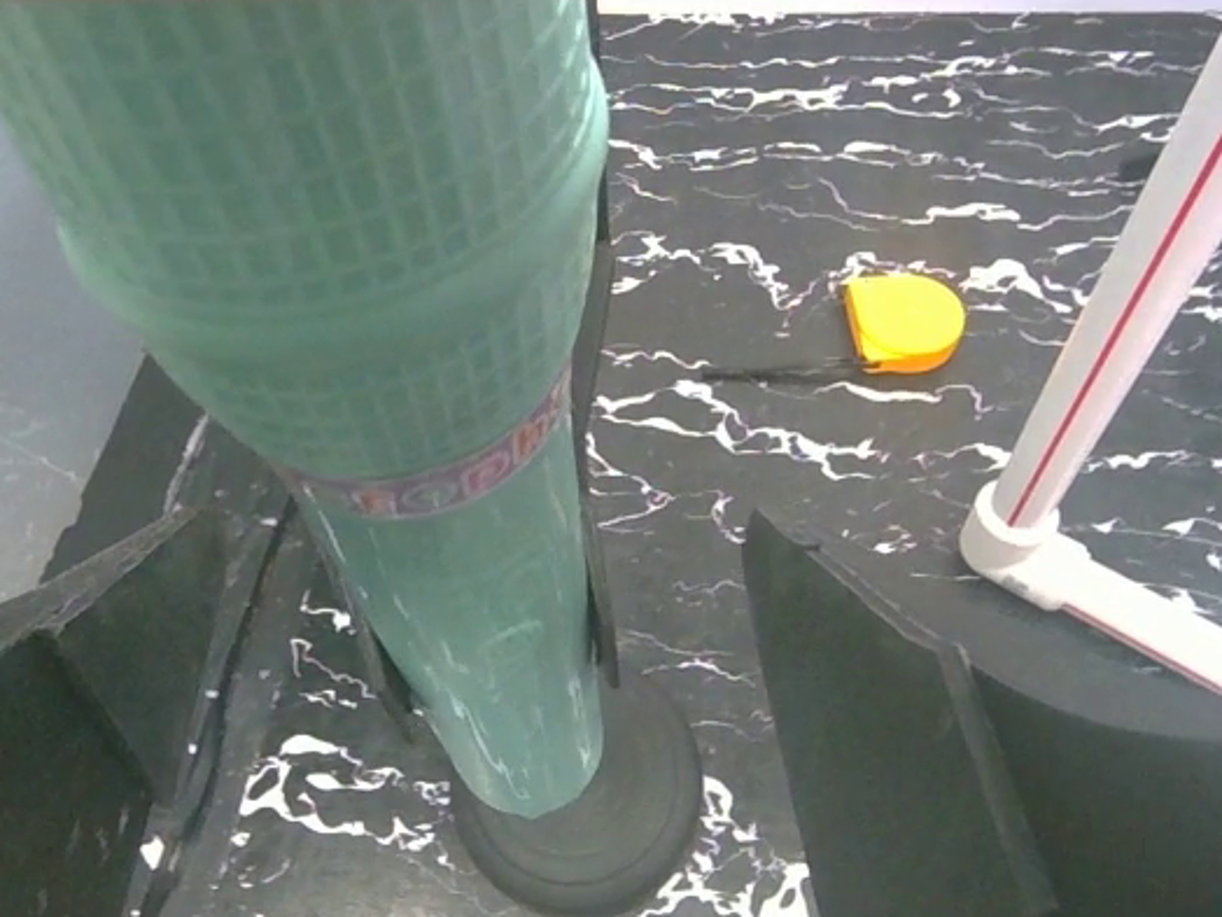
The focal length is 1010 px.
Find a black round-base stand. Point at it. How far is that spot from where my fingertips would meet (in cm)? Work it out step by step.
Where the fingertips would meet: pixel (483, 530), depth ≈ 14.9 cm
Black round-base stand: pixel (579, 862), depth ≈ 42.5 cm
Forward = object depth - fingertip depth = 42.5 - 14.9 = 27.6 cm
Right of the fingertips ≈ 3.7 cm
Down from the fingertips ≈ 17.6 cm
Straight-line distance = √(forward² + right² + down²) = √(27.6² + 3.7² + 17.6²) = 32.9 cm
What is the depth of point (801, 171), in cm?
65.1
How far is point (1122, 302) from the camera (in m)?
0.320
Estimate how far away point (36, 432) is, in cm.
60.0
